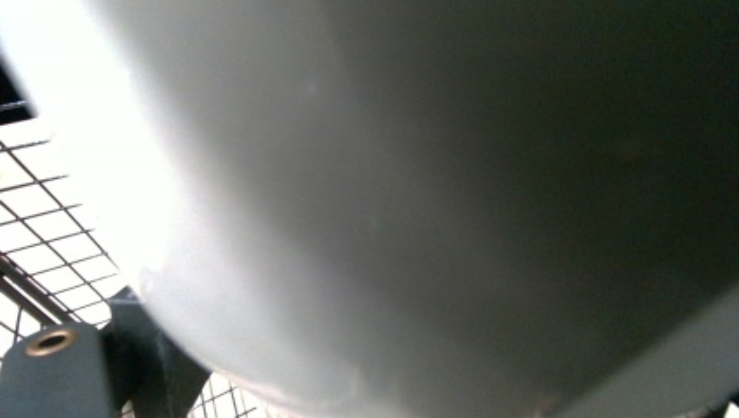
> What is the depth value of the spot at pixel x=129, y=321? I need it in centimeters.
6.8 cm.
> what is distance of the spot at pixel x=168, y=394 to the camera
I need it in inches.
2.8 in.
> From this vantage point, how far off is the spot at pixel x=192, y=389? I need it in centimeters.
7.6 cm.
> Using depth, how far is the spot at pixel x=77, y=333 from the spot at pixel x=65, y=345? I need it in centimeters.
0.3 cm.
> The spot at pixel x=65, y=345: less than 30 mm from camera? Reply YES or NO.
NO.
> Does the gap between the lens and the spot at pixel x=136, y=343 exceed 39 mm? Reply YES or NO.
YES.
